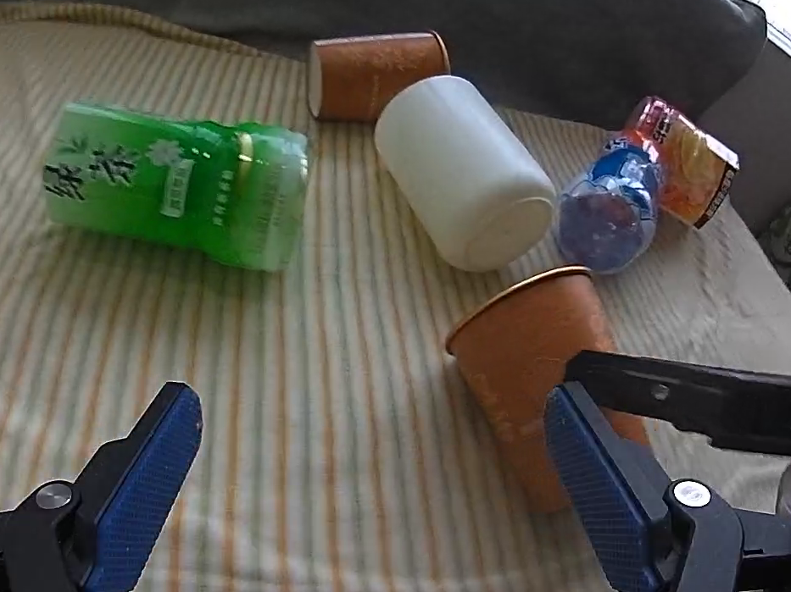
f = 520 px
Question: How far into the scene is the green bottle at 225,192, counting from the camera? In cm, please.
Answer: around 20.2 cm

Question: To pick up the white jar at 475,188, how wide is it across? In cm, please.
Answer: around 6.7 cm

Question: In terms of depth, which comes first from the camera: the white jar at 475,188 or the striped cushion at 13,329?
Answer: the striped cushion

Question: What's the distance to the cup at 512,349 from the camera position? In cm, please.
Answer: around 18.9 cm

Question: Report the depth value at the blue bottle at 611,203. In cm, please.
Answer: around 28.5 cm

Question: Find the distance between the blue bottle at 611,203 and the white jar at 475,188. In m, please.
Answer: around 0.099 m

